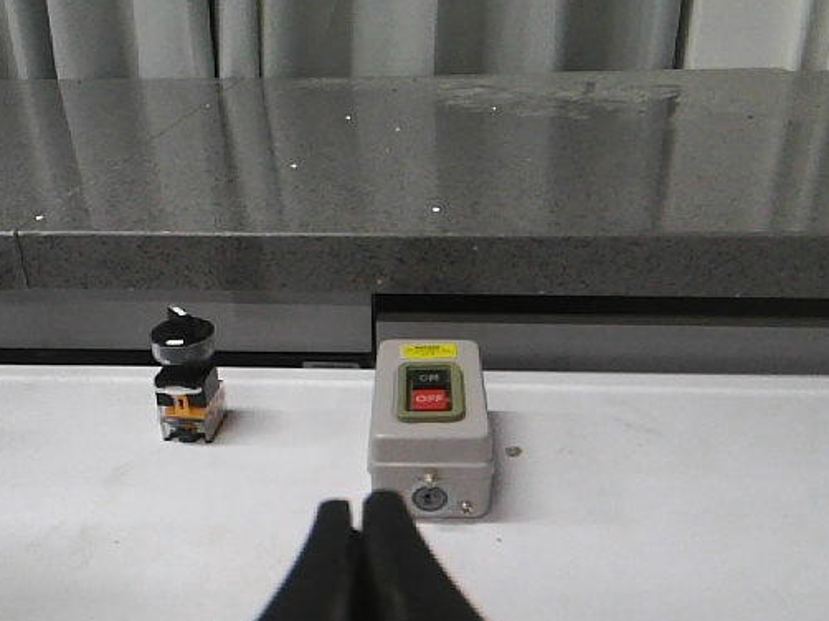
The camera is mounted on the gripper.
Looking at the grey control box, how wide is it? Answer in inches. Tell me briefly.
2.2 inches wide.
Depth to the grey control box, please. Answer in inches. Tell me briefly.
About 15.0 inches.
